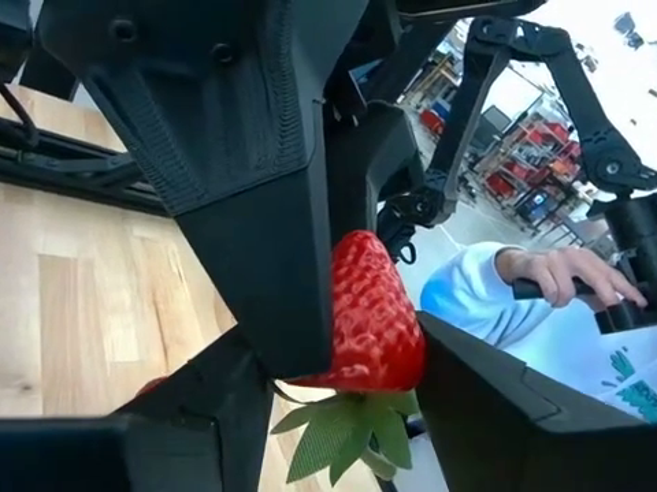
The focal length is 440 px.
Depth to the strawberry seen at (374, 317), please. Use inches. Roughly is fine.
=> From where the picture was taken, the strawberry seen at (374, 317) is about 3 inches away.
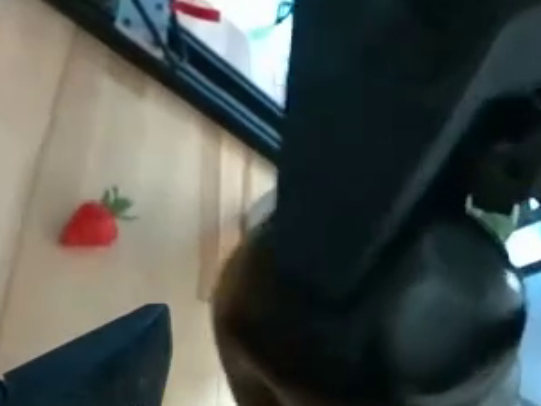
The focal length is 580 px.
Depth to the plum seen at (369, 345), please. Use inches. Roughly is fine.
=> From where the picture was taken, the plum seen at (369, 345) is about 3 inches away.
